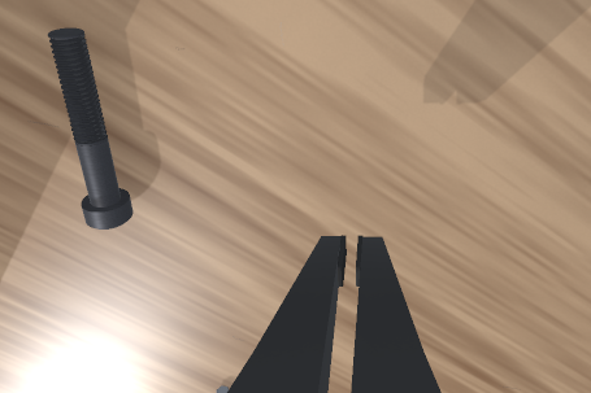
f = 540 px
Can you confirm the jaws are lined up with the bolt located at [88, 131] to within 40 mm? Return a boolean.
false

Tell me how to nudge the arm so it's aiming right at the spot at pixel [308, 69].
14 mm left and 50 mm up to line up with the spot at pixel [308, 69].

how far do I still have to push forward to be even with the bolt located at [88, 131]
About 14 mm, forward only.

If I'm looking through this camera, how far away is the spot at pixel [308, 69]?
I'd say 170 mm.

